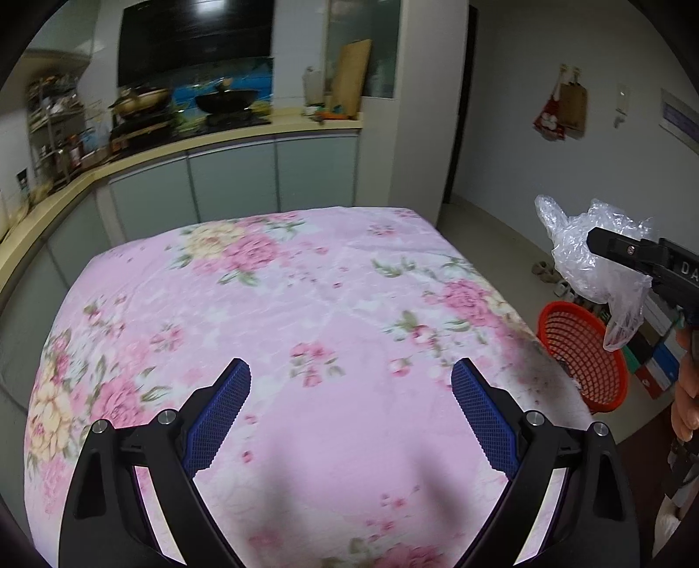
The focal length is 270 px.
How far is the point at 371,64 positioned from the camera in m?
0.834

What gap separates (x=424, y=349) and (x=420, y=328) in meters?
0.027

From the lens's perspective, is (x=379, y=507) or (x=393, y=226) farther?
(x=393, y=226)

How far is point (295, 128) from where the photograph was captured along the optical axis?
93.8cm

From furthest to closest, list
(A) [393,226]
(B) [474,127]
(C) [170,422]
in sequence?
(B) [474,127] > (A) [393,226] > (C) [170,422]

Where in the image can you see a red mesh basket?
[581, 354]

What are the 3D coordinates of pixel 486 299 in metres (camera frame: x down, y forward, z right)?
(0.012, 0.313, 0.178)

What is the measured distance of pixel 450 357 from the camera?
0.250 meters

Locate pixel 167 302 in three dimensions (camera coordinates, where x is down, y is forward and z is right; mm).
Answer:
(15, 276, -220)

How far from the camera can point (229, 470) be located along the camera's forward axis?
0.512ft

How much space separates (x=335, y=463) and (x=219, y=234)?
358mm

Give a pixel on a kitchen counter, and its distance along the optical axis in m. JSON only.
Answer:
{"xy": [184, 144], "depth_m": 0.769}

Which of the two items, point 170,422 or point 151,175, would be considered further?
point 151,175

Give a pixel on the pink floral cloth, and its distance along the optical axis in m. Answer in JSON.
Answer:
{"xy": [271, 306], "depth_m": 0.289}

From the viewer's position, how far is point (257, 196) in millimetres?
1058

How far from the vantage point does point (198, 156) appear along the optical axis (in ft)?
2.708

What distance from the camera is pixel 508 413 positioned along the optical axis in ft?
0.225

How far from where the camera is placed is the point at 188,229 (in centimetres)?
38.6

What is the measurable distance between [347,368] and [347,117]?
1.168 metres

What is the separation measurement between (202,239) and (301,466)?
34.7cm
